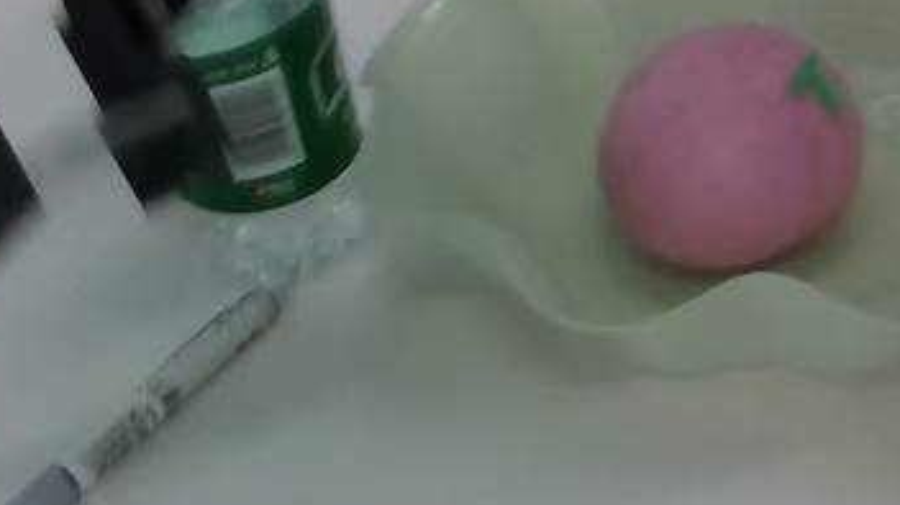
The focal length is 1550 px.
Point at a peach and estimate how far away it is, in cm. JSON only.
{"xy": [726, 142], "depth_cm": 38.3}
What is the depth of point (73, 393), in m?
0.46
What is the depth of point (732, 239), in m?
0.39
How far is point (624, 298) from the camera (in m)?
0.42
